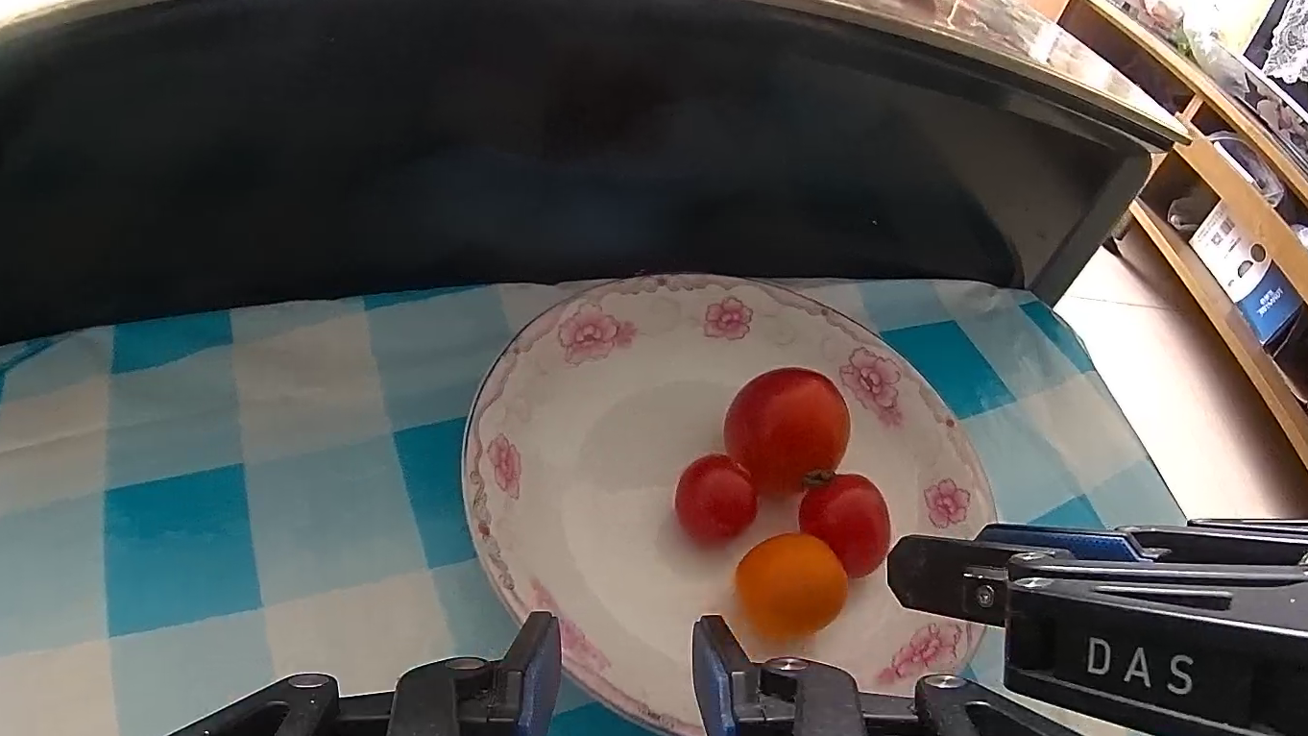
In the real world, how wide is the small orange fruit at <791, 583>? [millimetres] A rough figure will do. Reply in plain English.

Close to 33 mm.

Estimate how far the cloth at <152, 510> lies from the white floral plate at <499, 479> in the physical scene. [millimetres] A rough figure will do. Reply in plain English.

approx 124 mm

